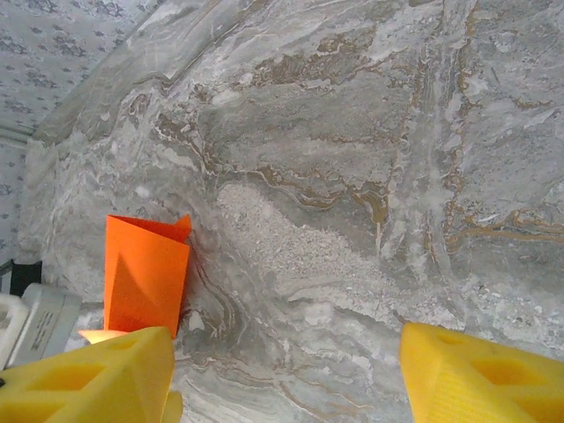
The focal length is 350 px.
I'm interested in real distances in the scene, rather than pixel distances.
Prompt: How far do you reckon point 312,48 is from point 44,248? Roughly is fine. Say it as you would aloud.
Response: five hundred fifty-one millimetres

Prompt: What is the direct line distance between point 342,306 and point 195,249? Roughly is fine. Say it as you would aloud.
Response: one hundred sixty-five millimetres

Prompt: Is it point 312,48 or point 342,306 that's closer to the camera?
Response: point 342,306

Prompt: Check which of point 205,298 and point 44,248 is farther from the camera.
Response: point 44,248

Prompt: which one closer to camera, point 514,217 or point 63,166?
Response: point 514,217

